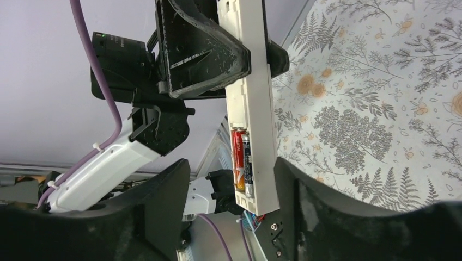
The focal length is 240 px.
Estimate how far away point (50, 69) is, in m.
0.526
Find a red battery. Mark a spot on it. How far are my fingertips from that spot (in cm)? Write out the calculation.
Where the fingertips would meet: pixel (231, 162), depth ≈ 14.9 cm
Red battery: pixel (238, 146), depth ≈ 16.5 cm
Forward = object depth - fingertip depth = 16.5 - 14.9 = 1.6 cm
Right of the fingertips ≈ 0.4 cm
Down from the fingertips ≈ -0.9 cm
Straight-line distance = √(forward² + right² + down²) = √(1.6² + 0.4² + (-0.9)²) = 1.9 cm
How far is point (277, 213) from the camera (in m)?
0.528
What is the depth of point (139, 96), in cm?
28.0
